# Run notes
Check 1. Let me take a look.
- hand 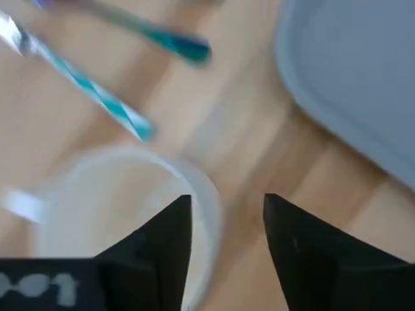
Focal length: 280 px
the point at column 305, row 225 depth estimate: 7.7 cm
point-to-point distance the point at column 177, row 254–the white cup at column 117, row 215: 16.6 cm
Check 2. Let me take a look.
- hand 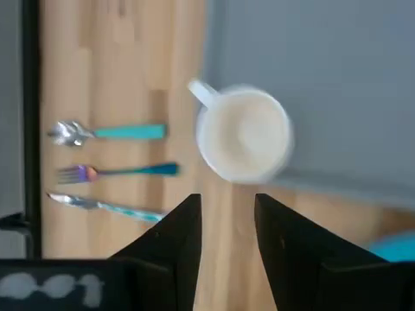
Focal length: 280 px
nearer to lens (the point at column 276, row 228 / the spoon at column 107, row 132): the point at column 276, row 228
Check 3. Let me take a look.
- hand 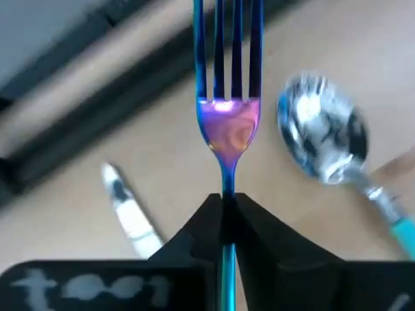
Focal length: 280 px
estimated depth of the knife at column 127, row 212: 15.9 cm
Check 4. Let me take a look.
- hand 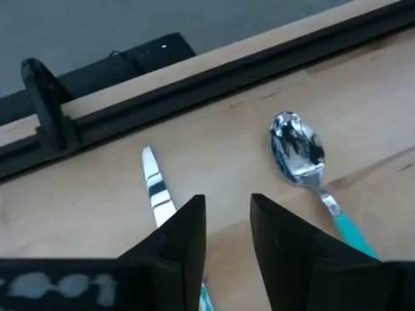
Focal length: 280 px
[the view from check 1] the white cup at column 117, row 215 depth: 22.4 cm
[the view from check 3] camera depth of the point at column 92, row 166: 16.2 cm
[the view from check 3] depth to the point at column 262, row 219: 8.1 cm
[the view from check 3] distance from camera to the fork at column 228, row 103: 9.6 cm
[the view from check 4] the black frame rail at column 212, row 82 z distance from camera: 22.2 cm
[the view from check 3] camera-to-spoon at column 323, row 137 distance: 13.2 cm
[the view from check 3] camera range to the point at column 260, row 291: 7.0 cm
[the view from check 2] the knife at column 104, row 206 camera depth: 42.7 cm
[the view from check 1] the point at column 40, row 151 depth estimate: 23.6 cm
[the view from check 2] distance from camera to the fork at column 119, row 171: 41.6 cm
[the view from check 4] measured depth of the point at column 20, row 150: 20.2 cm
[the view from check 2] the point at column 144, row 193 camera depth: 40.7 cm
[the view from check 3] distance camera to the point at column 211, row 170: 15.4 cm
